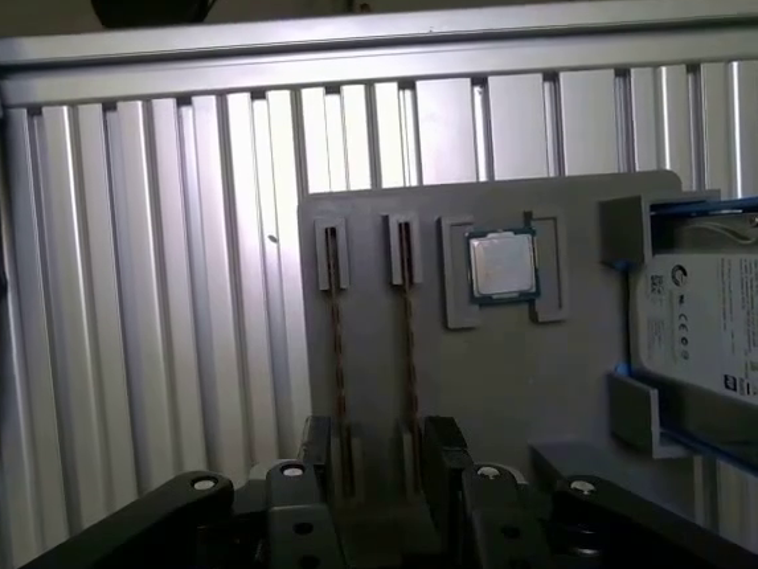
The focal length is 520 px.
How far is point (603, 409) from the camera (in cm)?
28.3
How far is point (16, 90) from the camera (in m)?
0.276
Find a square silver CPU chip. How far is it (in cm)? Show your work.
Position in the image: (503, 258)
Opposite edges: (500, 232), (505, 302)
Size in the image = √((505 − 500)² + (302 − 232)²) = 70 px
Physical size ≈ 3.6 cm
Distance = focal length × physical size / size in the image = 520 × 3.6 / 70 = 26.7 cm
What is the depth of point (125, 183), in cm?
28.2
